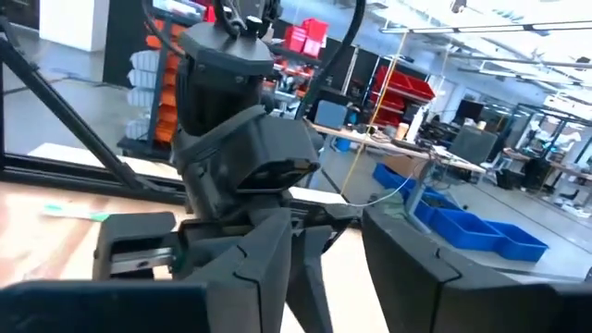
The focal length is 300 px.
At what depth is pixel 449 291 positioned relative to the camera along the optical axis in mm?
55

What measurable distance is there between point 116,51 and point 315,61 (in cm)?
291.6

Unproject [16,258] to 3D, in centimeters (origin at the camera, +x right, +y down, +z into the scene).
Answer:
(-35.7, 11.5, 37.5)

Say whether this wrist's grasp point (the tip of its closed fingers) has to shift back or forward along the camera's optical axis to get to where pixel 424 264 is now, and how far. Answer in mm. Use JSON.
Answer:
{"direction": "back", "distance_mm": 44}

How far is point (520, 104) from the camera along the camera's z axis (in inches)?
194.19

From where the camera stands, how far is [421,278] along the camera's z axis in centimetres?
6.5

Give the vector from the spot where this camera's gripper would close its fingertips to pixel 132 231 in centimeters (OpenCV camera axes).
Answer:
(-9.0, 1.2, 3.4)

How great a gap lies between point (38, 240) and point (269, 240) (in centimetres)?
49.4

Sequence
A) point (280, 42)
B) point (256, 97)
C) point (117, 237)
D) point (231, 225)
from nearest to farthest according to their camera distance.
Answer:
point (117, 237), point (231, 225), point (256, 97), point (280, 42)

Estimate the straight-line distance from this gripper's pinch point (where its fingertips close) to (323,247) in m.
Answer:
0.11

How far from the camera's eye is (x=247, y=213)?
195 millimetres

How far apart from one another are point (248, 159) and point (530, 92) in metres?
6.28

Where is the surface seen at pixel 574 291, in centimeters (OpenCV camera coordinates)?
(3.2, 1.4, 3.4)

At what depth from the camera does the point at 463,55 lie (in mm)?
4802

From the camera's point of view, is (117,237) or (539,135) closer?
(117,237)

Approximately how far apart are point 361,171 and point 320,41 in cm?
222.9

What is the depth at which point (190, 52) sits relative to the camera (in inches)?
7.60

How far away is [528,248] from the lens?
289.6 cm

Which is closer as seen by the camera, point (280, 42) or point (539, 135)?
point (280, 42)

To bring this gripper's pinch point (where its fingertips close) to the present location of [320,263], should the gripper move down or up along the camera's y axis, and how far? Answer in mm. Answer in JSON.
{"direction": "down", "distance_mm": 46}

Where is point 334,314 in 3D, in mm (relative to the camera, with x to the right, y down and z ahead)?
(55, 219, 446)

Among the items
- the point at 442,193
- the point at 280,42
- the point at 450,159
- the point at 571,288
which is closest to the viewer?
the point at 571,288

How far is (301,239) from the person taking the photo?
20.3 cm

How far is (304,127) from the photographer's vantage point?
0.20m

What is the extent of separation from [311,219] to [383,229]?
0.454 feet

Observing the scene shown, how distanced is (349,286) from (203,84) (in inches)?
17.35
